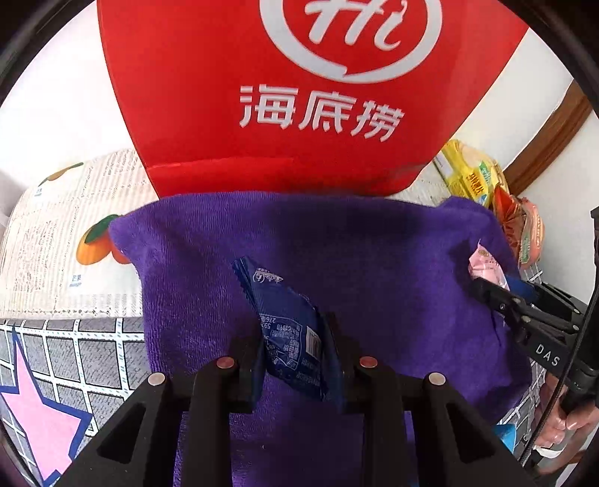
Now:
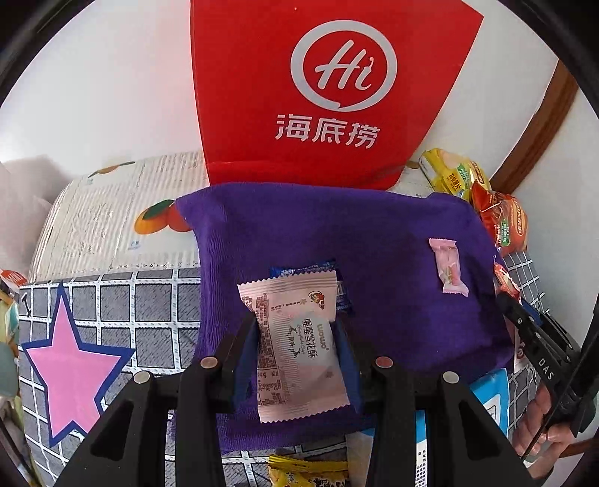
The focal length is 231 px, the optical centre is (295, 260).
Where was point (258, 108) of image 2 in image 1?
[207, 78]
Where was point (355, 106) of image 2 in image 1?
[371, 75]
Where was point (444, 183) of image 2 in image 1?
[463, 184]
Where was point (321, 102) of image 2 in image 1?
[315, 64]
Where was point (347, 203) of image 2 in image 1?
[349, 220]
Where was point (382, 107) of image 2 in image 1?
[414, 80]
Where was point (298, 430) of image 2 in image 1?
out of view
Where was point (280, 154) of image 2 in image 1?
[248, 148]
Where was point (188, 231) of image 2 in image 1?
[130, 264]
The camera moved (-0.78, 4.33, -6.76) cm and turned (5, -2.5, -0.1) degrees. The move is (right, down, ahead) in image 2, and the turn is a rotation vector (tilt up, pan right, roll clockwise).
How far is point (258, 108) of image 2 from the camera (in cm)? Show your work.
Same point in image 1: (207, 78)
Lens distortion: too large to triangulate
Depth ≈ 15.3 cm
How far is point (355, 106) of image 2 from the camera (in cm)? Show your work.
Same point in image 1: (371, 75)
Lens distortion: too large to triangulate
Depth ≈ 15.8 cm
